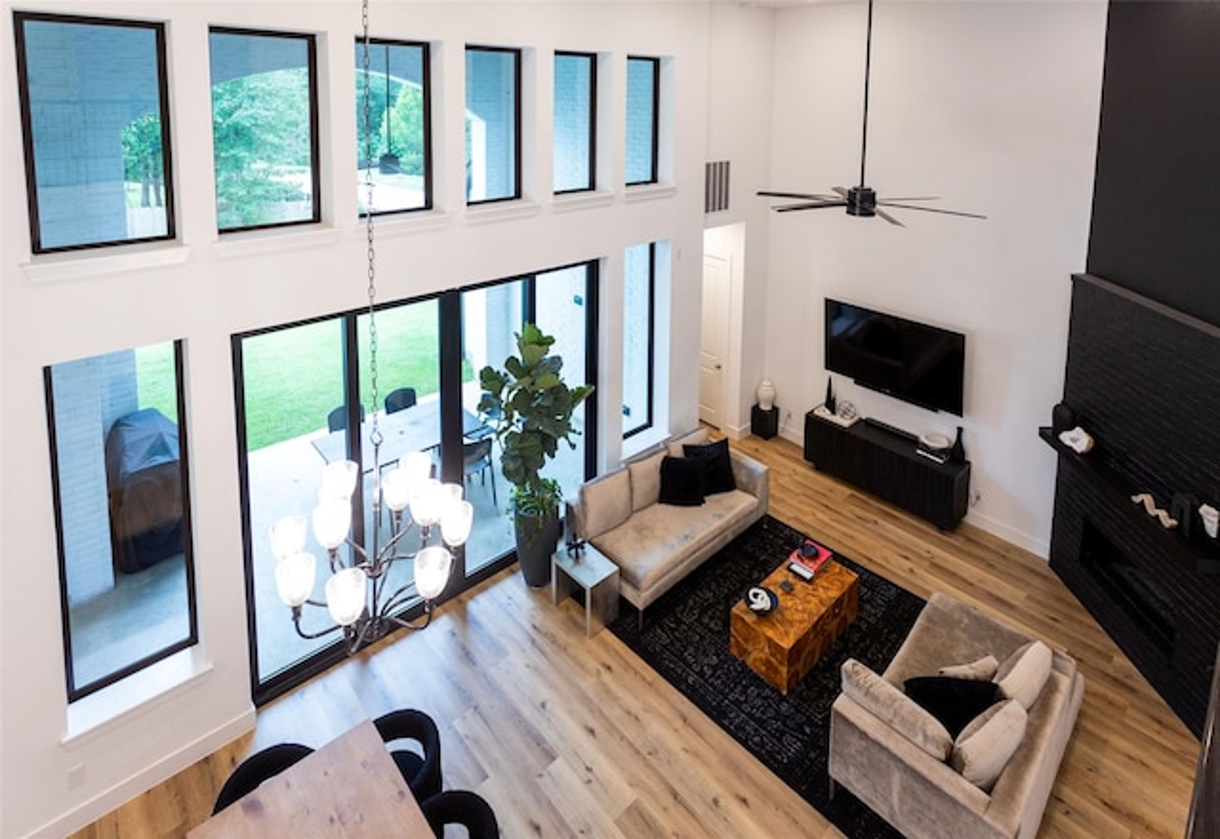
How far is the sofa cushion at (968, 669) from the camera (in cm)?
533.2
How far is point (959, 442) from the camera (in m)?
8.164
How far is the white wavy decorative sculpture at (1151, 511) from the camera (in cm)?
600.8
